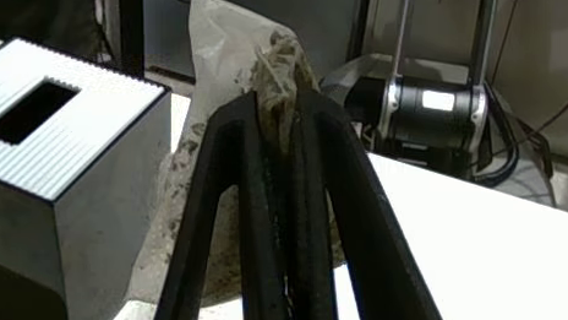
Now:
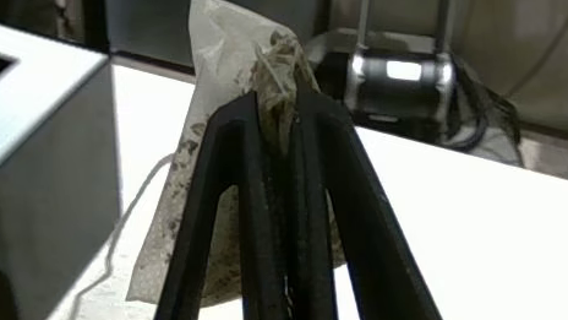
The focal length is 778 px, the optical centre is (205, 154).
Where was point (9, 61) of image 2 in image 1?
[69, 90]
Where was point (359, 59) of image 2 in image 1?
[393, 87]
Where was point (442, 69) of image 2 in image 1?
[477, 100]
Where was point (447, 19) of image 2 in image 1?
[483, 50]
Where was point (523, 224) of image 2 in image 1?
[562, 267]
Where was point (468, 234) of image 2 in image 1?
[507, 274]
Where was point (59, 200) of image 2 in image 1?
[114, 226]
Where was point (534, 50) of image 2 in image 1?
out of view
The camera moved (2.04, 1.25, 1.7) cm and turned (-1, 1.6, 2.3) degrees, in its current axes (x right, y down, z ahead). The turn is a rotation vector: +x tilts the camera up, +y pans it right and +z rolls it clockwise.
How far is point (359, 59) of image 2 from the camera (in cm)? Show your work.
Same point in image 1: (393, 87)
Lens distortion: small
Corrected for the turn = (393, 87) rotated by (1, -1.6, -2.3) degrees = (367, 67)
Parallax in x = 367 − 359 = 8 px, too small to triangulate
Depth by eye ≈ 136.4 cm
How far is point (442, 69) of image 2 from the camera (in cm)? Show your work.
Same point in image 1: (477, 100)
Lens distortion: small
Corrected for the turn = (477, 100) rotated by (1, -1.6, -2.3) degrees = (451, 77)
Parallax in x = 451 − 442 = 9 px, too small to triangulate
Depth by eye ≈ 132.6 cm
